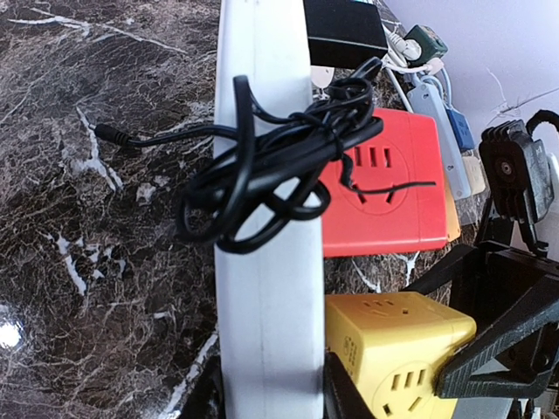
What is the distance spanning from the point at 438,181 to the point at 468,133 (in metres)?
0.375

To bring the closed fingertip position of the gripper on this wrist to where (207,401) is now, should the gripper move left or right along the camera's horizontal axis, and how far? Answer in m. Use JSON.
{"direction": "left", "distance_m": 0.019}

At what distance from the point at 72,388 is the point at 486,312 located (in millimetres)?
272

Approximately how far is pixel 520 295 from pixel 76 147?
0.966 feet

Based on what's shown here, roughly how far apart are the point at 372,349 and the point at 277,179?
7.2 cm

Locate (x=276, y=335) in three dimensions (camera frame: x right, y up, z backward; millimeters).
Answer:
(1, -35, -80)

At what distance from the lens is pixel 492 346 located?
9.2 centimetres

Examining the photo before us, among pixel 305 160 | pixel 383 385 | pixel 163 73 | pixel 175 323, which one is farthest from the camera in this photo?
pixel 163 73

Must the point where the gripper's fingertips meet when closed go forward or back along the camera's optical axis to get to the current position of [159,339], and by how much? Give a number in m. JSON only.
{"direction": "forward", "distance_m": 0.082}

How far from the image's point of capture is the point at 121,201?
182 millimetres

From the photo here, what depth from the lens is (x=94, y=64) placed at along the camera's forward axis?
0.186 m

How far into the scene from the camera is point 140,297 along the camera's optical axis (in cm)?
17.5

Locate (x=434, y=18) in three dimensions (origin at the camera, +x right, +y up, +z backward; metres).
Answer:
(0.358, 0.423, -0.500)

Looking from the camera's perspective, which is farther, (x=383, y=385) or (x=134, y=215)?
(x=134, y=215)

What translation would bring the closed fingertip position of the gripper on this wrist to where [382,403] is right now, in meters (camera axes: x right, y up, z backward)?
(0.041, -0.023, -0.004)

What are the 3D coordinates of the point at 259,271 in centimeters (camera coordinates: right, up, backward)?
(-0.3, -1.7, -8.2)

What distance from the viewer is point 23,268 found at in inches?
5.43

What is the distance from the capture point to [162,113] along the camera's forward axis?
0.209 metres

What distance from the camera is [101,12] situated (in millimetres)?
194

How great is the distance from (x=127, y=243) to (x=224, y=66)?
138 mm

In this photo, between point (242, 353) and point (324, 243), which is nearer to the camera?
point (242, 353)

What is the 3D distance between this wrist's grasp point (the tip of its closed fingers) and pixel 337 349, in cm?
3.3

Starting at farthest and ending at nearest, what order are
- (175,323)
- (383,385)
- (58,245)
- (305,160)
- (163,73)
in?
(163,73)
(175,323)
(58,245)
(383,385)
(305,160)

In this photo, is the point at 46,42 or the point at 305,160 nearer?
the point at 305,160

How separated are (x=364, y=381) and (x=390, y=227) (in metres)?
0.059

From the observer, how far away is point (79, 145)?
6.77 inches

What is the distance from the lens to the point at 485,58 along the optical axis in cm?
47.8
